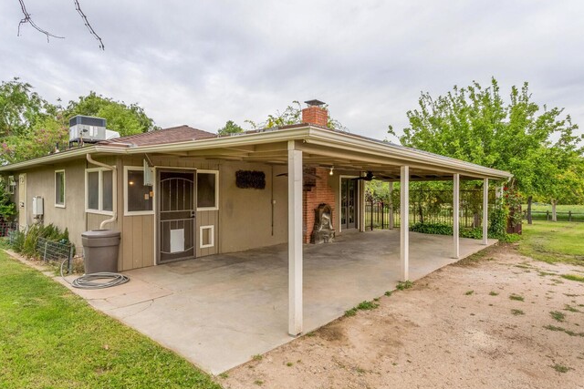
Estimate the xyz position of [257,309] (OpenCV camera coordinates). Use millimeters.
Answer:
(-456, 1528, 4234)

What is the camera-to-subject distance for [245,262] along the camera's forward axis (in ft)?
22.5

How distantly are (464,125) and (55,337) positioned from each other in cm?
1311

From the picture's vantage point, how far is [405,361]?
9.88 ft

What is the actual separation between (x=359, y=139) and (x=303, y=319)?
2.28 m

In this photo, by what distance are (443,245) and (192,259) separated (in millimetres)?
7057

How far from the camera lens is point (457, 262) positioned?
725 cm

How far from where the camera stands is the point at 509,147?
11413 mm

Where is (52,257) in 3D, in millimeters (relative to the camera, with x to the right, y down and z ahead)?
(-4997, 1314, 6647)

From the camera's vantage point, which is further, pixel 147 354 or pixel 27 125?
pixel 27 125

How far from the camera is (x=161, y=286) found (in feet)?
16.7

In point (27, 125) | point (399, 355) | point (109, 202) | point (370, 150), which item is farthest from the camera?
point (27, 125)

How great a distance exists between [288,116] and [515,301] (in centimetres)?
1509

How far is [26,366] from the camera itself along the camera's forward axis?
2.78 meters

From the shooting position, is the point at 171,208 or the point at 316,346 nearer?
the point at 316,346

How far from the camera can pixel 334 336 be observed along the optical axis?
3.50 meters

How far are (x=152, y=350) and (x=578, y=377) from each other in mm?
3850

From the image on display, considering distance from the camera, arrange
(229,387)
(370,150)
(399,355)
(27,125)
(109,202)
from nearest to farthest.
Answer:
(229,387)
(399,355)
(370,150)
(109,202)
(27,125)

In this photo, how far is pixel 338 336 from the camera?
350 centimetres

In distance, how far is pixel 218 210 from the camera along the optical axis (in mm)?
7557

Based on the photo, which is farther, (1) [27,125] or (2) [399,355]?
(1) [27,125]

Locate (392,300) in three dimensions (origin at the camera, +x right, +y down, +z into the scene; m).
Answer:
(1.49, 1.57, 4.72)

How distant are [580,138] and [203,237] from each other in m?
13.0
